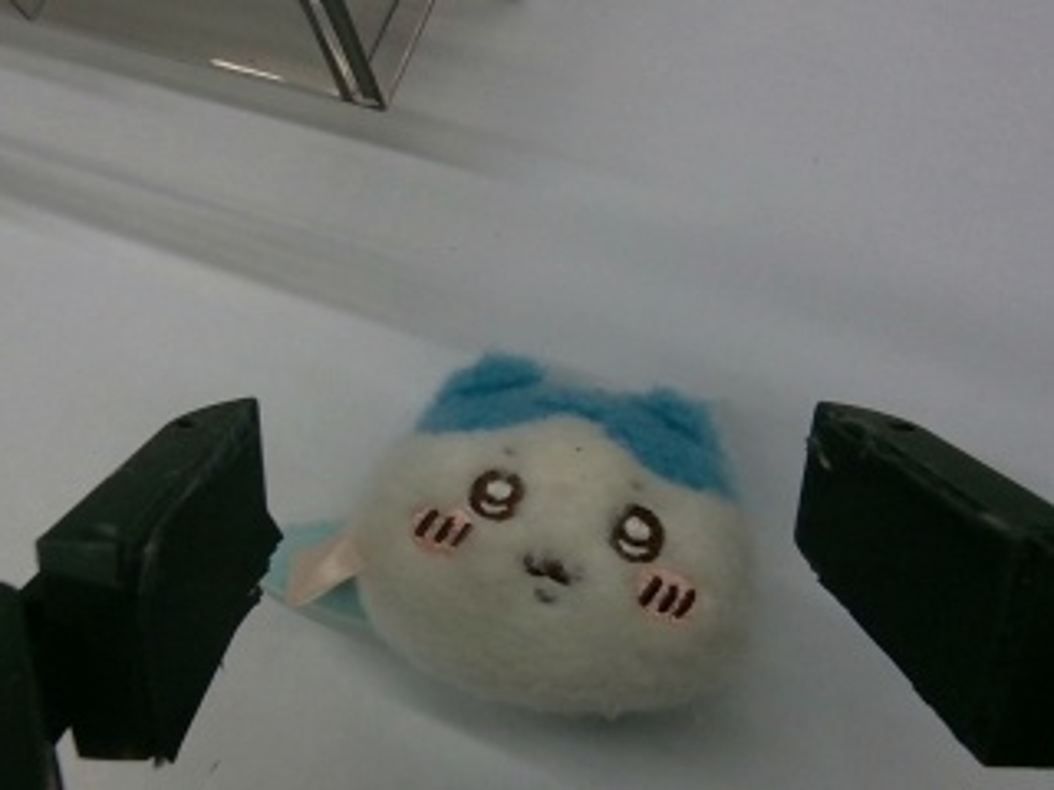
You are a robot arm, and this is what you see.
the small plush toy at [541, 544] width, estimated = 57 millimeters
